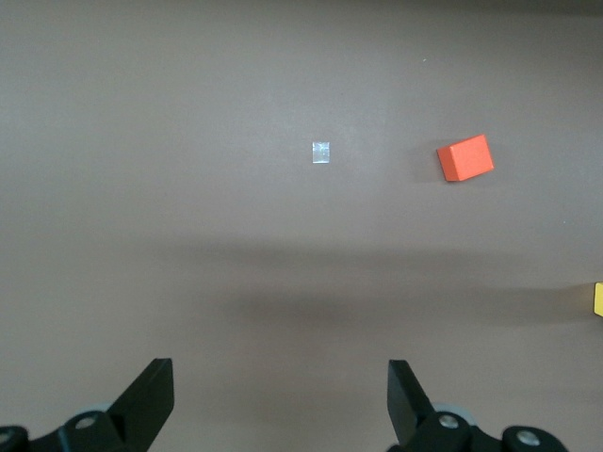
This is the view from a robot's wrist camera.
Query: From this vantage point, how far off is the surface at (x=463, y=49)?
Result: The estimated depth of the surface at (x=463, y=49) from the camera is 0.51m.
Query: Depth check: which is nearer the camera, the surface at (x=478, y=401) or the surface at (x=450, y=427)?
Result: The nearer to the camera, of the surface at (x=478, y=401) and the surface at (x=450, y=427), is the surface at (x=450, y=427).
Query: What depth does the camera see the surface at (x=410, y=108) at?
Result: By my estimate, the surface at (x=410, y=108) is 0.52m from the camera.
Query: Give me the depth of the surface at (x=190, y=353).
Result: The camera sees the surface at (x=190, y=353) at a depth of 0.57m.
